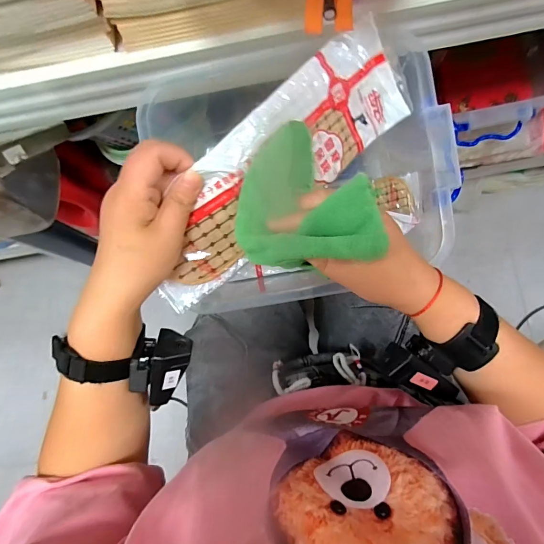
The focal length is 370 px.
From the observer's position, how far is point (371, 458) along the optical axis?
229mm

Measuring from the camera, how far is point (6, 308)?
1.045 metres

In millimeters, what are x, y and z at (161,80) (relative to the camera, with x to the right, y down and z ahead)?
(-114, -197, 387)

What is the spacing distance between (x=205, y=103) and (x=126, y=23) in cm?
25.7

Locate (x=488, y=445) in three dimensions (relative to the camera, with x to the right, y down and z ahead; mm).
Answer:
(134, 108, 219)

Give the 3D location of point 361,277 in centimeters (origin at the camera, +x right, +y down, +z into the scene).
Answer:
(7.0, 0.5, 28.2)

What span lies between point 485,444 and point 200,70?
16.38 inches

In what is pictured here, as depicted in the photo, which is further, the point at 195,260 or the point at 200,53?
the point at 200,53

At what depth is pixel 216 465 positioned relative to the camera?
0.245 metres

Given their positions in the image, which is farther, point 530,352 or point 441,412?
point 530,352

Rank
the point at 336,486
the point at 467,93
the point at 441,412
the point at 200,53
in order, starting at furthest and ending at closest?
the point at 467,93
the point at 200,53
the point at 441,412
the point at 336,486

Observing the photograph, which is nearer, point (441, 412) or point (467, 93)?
point (441, 412)

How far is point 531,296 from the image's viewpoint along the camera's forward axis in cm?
88.1

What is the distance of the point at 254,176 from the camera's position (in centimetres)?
29.9

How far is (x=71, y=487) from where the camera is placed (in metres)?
0.291

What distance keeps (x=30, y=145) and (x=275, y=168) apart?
0.228m

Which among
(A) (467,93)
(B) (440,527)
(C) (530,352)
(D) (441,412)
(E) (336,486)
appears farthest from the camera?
(A) (467,93)

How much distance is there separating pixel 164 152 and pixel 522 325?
0.951m

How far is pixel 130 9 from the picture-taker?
0.333 m

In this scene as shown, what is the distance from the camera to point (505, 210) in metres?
0.882

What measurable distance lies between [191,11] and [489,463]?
1.393 ft

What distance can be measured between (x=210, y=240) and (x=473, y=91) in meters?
0.539

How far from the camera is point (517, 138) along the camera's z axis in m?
0.641
